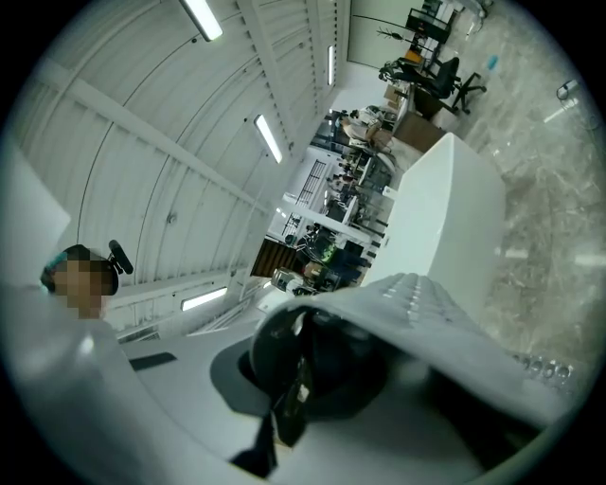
distance from camera to point (215, 188)? Answer: 1.87 metres
How much distance separates the camera from point (429, 220)? Answer: 0.61 metres
How much extra depth does point (299, 153) have over point (230, 274)? Answer: 1.11 metres
Based on this photo, what's the distance between point (266, 244) and point (299, 153)? Answer: 2.92 metres
Tell me how far into the scene point (300, 271) sits, measured from the camera. Answer: 4.49 metres
How far from the camera would you say point (224, 319) is? Answer: 3.04 metres
Now find how far point (300, 271) is from point (215, 188). Answer: 3.37 metres
